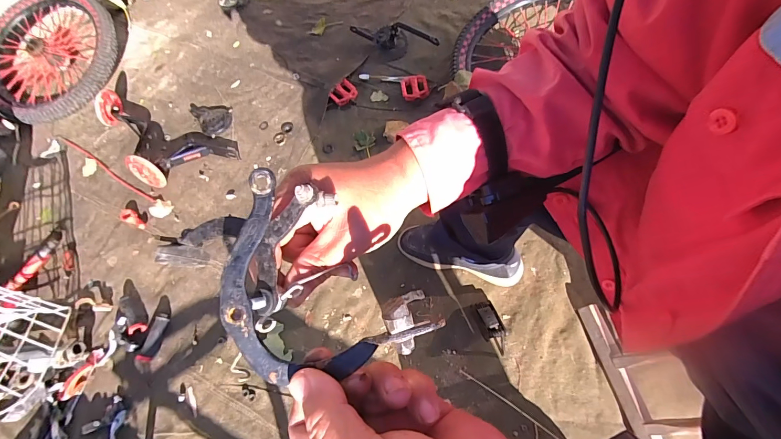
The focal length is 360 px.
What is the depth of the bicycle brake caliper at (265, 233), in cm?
20.8
